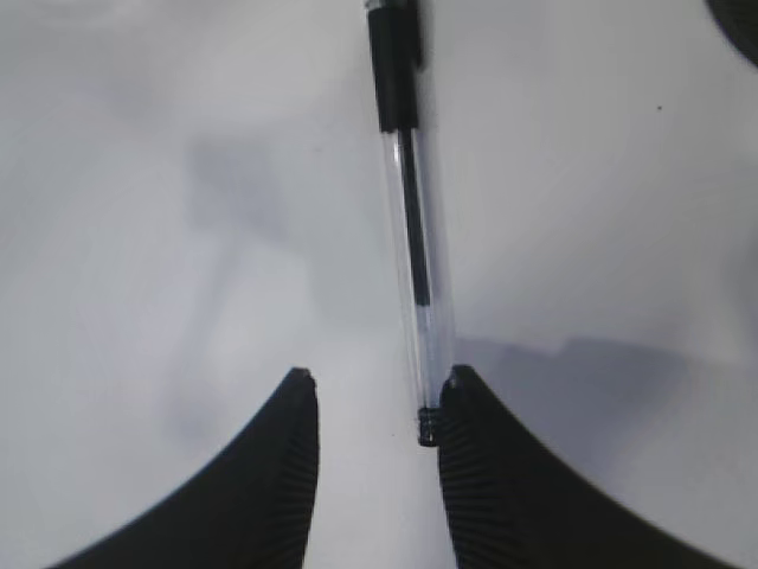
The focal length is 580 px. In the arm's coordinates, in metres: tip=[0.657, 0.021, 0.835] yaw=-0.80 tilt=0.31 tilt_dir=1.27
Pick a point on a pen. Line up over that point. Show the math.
Pen: pixel (409, 225)
Where the gripper would land: (394, 333)
Offset right in the image ≈ 0.004 m
Offset up in the image ≈ 0.028 m
Image right, in the arm's axes = (cos(yaw), sin(yaw)) = (cos(-0.80), sin(-0.80)) = (0.697, -0.717)
Image up, in the arm's axes = (-sin(yaw), cos(yaw)) = (0.717, 0.697)
Move = offset right × image right + offset up × image up = 0.004 × (0.697, -0.717) + 0.028 × (0.717, 0.697) = (0.023, 0.017) m
Goal = tip + move = (0.657, 0.021) + (0.023, 0.017) = (0.680, 0.038) m
Distance to move = √(0.023² + 0.017²) = 0.029 m
Lined up before the move (within 0.02 m)? 0.029 ≥ 0.02, so no
